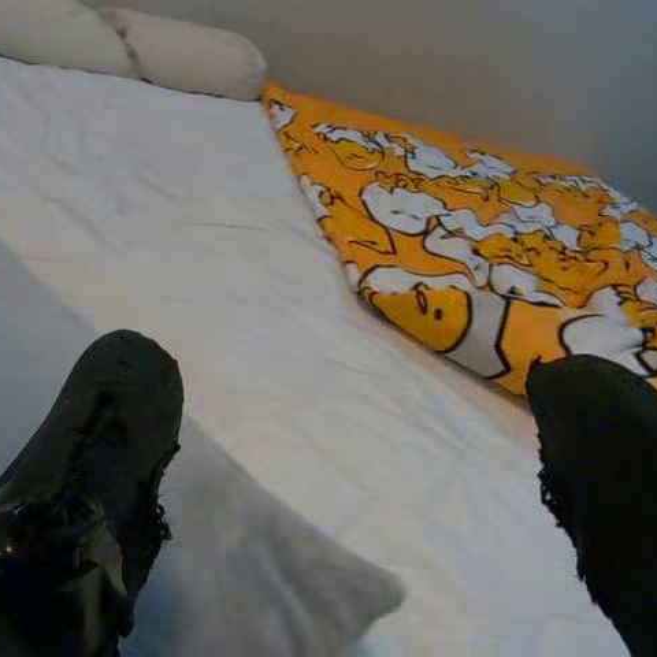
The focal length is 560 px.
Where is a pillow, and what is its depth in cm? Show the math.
Pixel: (181, 55)
Edges: (127, 44), (266, 73)
Apparent span = √((266 − 127)² + (73 − 44)²) = 142 px
Actual span ≈ 26.3 cm
Depth = focal length × actual span / apparent span = 560 × 26.3 / 142 = 103.7 cm
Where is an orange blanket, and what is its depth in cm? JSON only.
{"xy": [509, 259], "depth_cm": 72.6}
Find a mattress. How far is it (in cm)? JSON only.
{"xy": [151, 204], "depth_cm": 63.9}
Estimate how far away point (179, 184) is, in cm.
70.3
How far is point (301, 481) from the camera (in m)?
0.370
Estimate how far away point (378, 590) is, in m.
0.232
